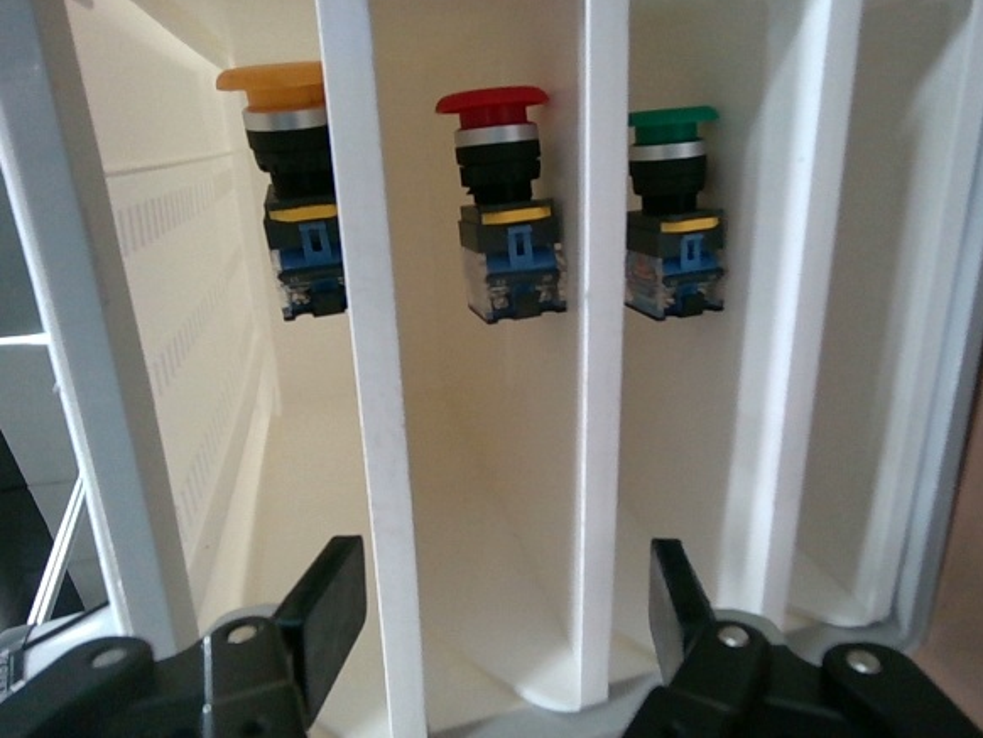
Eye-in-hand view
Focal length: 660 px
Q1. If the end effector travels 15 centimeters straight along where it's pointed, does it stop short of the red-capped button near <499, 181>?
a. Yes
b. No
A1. b.

